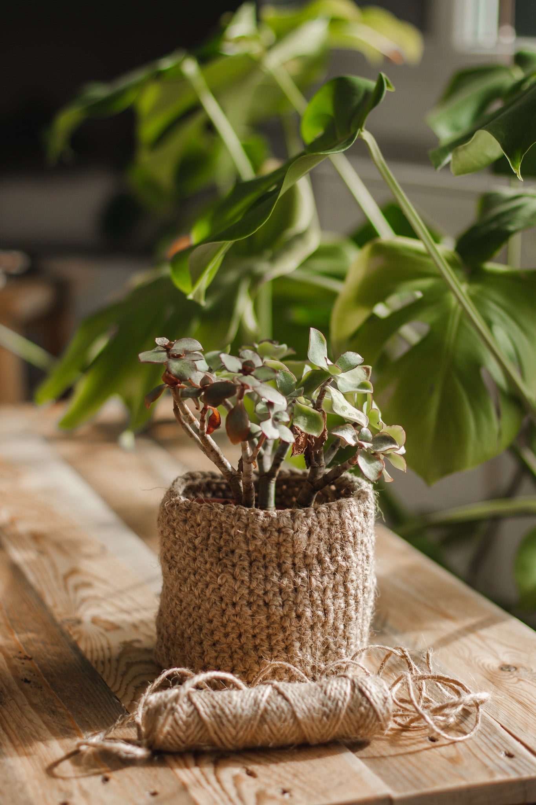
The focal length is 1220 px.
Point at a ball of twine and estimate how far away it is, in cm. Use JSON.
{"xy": [292, 710], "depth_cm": 57.6}
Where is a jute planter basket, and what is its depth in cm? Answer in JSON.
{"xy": [264, 577], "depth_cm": 60.3}
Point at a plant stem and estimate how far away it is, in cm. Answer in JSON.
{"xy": [337, 158], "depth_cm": 94.9}
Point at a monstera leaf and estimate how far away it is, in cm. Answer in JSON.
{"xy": [178, 315], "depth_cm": 82.5}
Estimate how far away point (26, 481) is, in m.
0.98
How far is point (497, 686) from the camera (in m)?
0.65
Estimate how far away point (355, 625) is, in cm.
63.1
